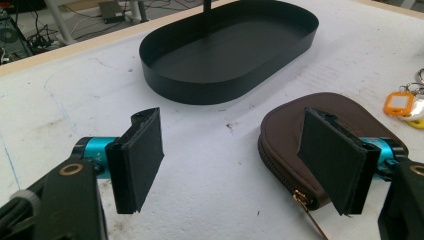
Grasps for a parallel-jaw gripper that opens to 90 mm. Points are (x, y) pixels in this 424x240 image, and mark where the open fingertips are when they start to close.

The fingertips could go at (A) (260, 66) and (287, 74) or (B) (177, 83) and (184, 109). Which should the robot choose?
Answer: A

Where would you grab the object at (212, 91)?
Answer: [[256, 62], [283, 83]]

